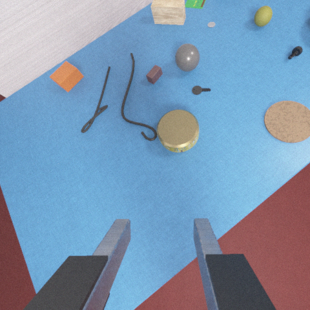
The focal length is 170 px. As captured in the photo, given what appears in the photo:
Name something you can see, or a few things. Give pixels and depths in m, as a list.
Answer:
- key (199, 89): 0.388 m
- can (178, 130): 0.333 m
- coaster (289, 121): 0.313 m
- ball (187, 57): 0.367 m
- bolt (296, 51): 0.346 m
- block (154, 74): 0.409 m

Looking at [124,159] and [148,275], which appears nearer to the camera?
[148,275]

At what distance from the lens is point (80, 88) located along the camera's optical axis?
479 mm

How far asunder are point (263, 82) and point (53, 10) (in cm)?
71.2

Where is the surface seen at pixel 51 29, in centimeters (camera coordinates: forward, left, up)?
(66.4, 35.9, 44.4)

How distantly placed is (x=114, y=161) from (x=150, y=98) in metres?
0.173

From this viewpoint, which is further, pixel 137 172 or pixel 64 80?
pixel 64 80

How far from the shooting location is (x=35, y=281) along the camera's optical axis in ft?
1.145

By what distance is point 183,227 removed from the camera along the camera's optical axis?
31.0 centimetres

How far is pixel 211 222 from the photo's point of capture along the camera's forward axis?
0.300 m

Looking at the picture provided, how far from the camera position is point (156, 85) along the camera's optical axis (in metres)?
0.424

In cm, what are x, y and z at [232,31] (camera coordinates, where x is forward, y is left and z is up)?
(42.1, -20.0, 31.6)

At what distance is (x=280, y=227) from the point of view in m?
0.919

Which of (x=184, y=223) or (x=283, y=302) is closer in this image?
(x=184, y=223)

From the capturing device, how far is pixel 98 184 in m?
0.379

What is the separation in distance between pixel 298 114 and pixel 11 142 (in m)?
0.659

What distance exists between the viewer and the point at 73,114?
0.456 meters

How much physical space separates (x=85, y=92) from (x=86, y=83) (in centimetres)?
2.6
